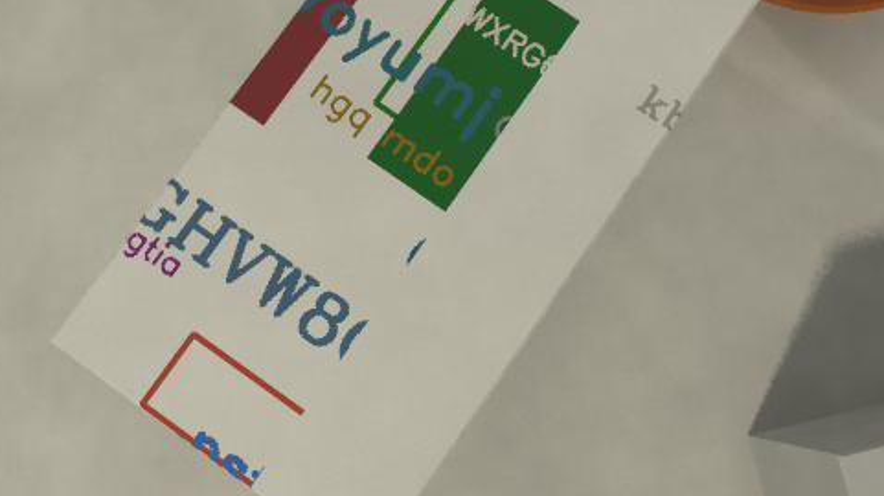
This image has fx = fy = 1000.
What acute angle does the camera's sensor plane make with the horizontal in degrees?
7

